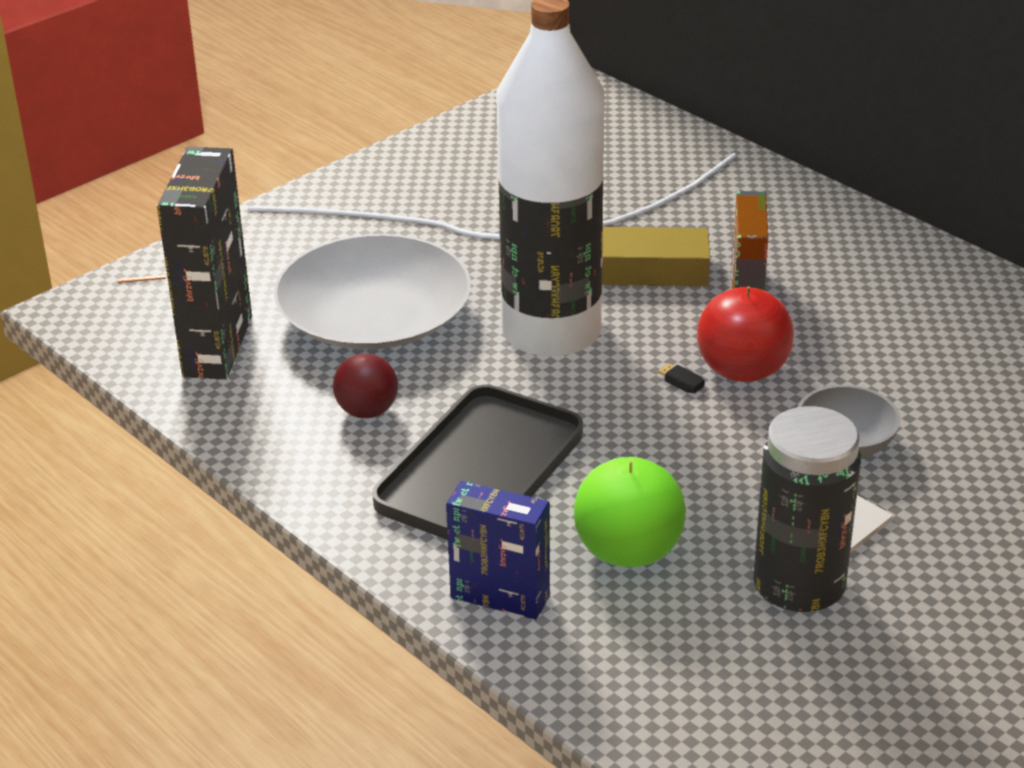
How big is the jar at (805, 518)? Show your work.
Real size ≈ 15.3 cm
Endpoints: (797, 611), (816, 407)
Apparent size = √((816 − 797)² + (611 − 407)²) = 205 px
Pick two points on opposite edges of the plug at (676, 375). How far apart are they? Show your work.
Real size ≈ 3.9 cm
Endpoints: (661, 368), (701, 387)
Apparent size = √((701 − 661)² + (387 − 368)²) = 44 px
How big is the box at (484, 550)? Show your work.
Real size ≈ 7.4 cm
Endpoints: (448, 550), (549, 550)
Apparent size = 549 − 448 = 101 px
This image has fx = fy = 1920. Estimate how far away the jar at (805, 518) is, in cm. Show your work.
Distance = focal length × real size / apparent size = 1920 × 15.3 / 205 = 143.3 cm
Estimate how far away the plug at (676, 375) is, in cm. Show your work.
Distance = focal length × real size / apparent size = 1920 × 3.9 / 44 = 170.2 cm
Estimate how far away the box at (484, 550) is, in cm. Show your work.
Distance = focal length × real size / apparent size = 1920 × 7.4 / 101 = 140.7 cm
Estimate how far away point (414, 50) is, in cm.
415.4
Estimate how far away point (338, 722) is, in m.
2.567
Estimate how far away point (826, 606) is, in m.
1.397
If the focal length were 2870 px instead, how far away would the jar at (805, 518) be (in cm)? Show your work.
Distance = focal length × real size / apparent size = 2870 × 15.3 / 205 = 214.2 cm
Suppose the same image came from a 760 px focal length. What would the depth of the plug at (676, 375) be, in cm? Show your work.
Distance = focal length × real size / apparent size = 760 × 3.9 / 44 = 67.4 cm
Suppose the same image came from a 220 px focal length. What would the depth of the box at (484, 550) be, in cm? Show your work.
Distance = focal length × real size / apparent size = 220 × 7.4 / 101 = 16.1 cm
